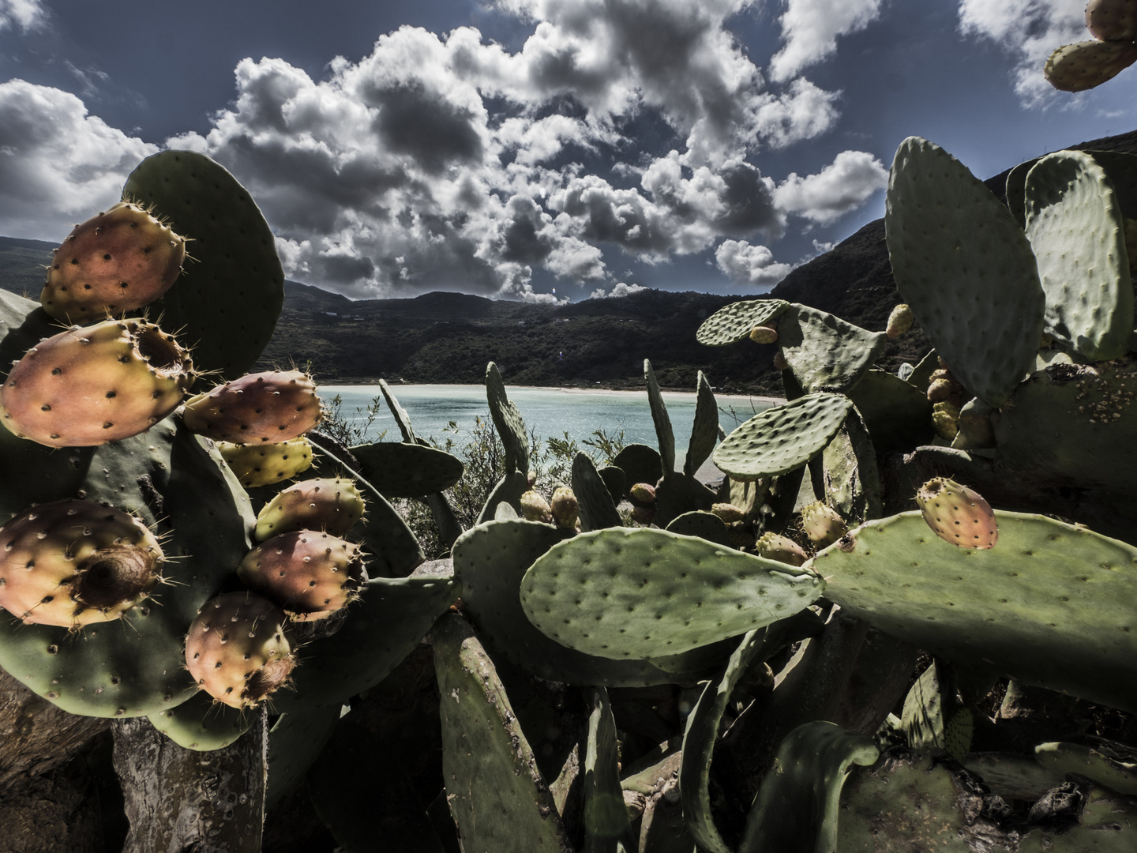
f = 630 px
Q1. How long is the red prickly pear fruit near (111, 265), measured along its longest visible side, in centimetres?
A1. around 7.5 centimetres

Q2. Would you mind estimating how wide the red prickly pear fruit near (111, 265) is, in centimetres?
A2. around 5.0 centimetres

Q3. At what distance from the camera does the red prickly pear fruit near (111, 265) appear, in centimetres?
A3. around 31.1 centimetres

